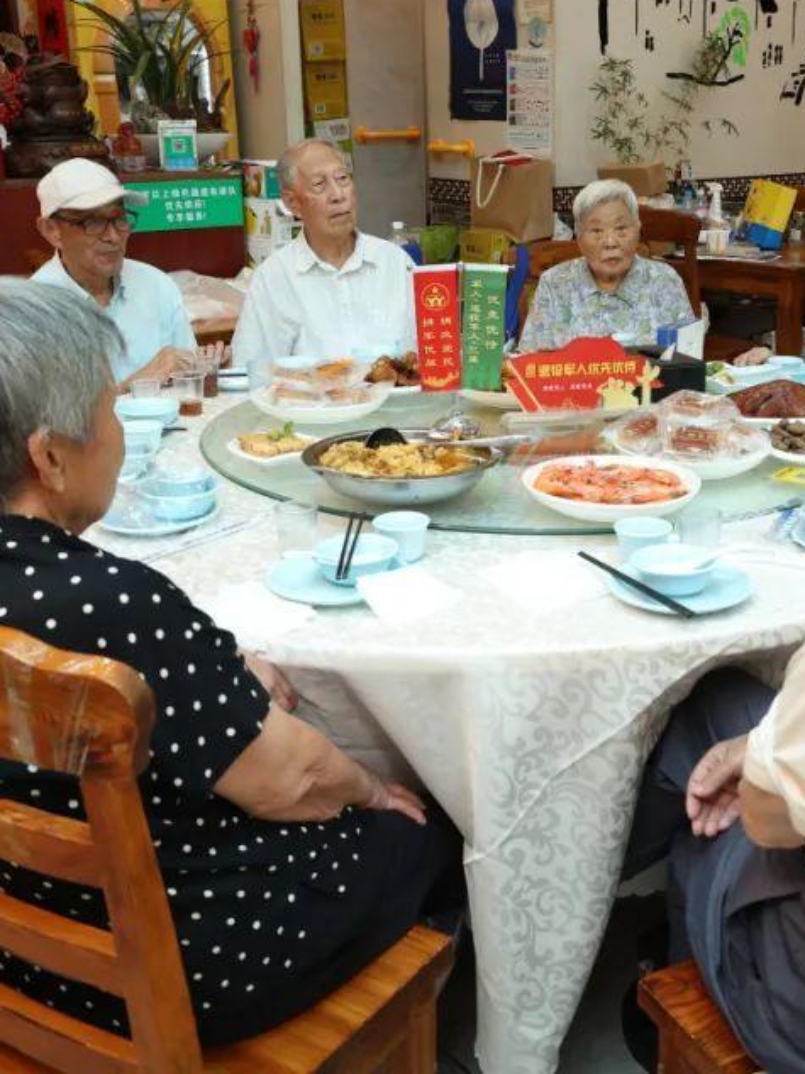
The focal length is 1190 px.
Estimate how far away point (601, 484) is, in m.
1.87
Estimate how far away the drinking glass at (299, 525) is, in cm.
175.8
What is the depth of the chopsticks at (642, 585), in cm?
151.2
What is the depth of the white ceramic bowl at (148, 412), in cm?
241.3
